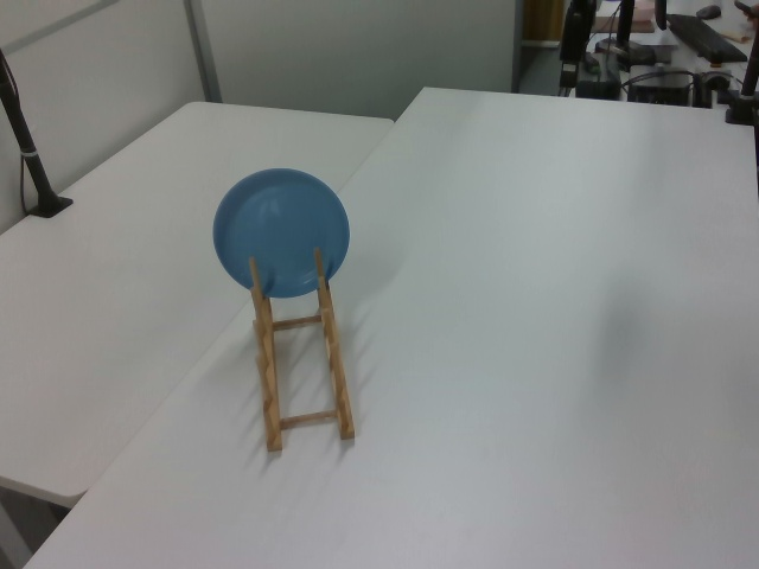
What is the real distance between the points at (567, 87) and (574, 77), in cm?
1.6
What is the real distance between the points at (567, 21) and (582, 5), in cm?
3.6
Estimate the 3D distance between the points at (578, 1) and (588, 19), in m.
0.034
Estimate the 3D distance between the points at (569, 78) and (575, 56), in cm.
4.1
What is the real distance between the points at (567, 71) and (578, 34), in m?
0.058
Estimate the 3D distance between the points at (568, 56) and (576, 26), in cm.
3.9
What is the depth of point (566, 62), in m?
0.946
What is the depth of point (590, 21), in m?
0.949
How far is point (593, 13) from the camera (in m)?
0.949
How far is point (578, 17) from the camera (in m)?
0.912
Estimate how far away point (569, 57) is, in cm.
93.9
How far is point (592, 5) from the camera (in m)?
0.969
